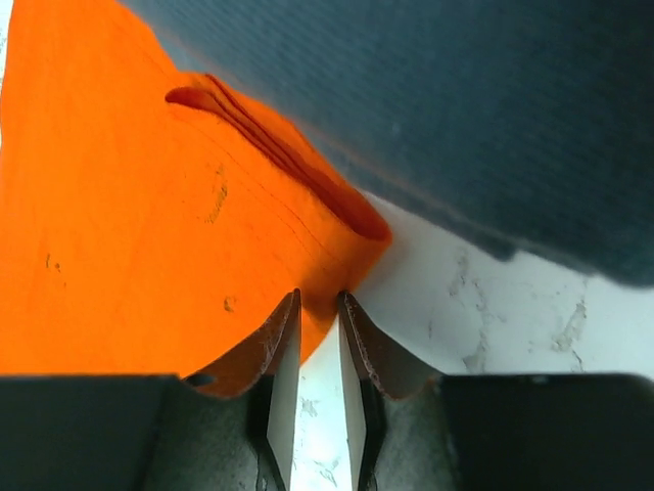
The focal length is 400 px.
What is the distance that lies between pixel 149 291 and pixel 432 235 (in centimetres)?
17.1

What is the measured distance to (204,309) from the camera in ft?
0.660

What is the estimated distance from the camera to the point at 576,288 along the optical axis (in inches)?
4.27

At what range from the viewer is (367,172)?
0.138 meters

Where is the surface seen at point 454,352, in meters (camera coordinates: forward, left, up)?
(0.131, -0.042, -0.035)

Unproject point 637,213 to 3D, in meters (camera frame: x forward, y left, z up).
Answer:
(0.099, -0.078, 0.008)

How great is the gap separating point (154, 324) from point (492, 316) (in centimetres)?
18.7

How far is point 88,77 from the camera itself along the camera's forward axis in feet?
0.781

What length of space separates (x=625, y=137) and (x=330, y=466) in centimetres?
15.8

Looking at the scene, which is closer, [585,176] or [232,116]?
[585,176]

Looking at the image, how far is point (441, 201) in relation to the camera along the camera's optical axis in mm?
126

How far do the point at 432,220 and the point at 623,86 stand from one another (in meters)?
0.059

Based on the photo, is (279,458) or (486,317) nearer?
(279,458)

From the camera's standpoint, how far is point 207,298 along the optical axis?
0.651ft

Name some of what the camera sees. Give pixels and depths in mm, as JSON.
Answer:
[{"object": "blue-grey cloth", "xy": [461, 101], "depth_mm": 115}, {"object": "orange hem", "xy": [337, 272], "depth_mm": 146}]

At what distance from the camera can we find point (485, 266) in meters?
0.122

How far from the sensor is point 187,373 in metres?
0.217

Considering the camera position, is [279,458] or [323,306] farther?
[323,306]
